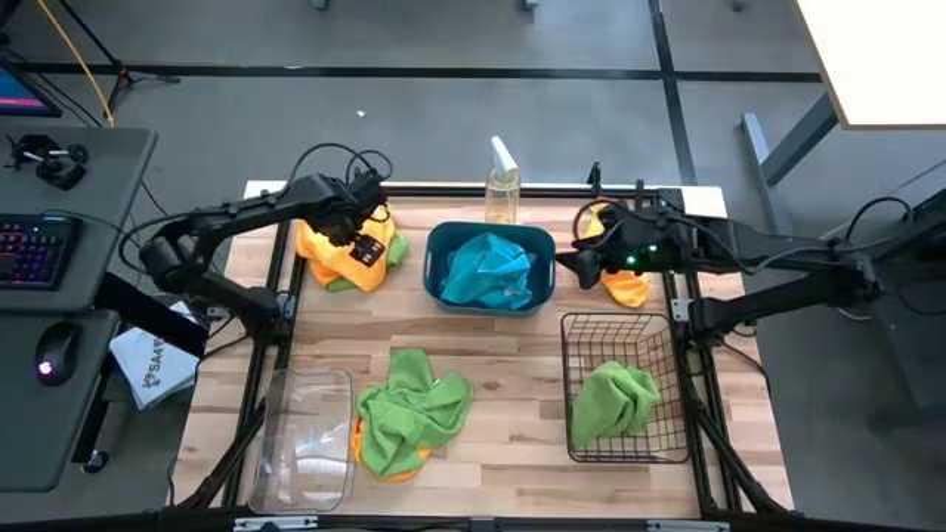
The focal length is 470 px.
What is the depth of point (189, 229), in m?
0.715
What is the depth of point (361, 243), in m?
0.966
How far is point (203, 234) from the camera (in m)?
0.675
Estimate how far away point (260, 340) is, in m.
0.949
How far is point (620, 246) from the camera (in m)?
0.731
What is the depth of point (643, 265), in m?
0.712
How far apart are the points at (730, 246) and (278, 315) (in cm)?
80.6
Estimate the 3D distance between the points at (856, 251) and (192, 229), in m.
0.965
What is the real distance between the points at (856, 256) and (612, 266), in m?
0.326
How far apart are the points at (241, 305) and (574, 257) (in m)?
0.599
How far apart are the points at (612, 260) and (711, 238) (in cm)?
14.7
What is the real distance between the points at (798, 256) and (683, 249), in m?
0.159
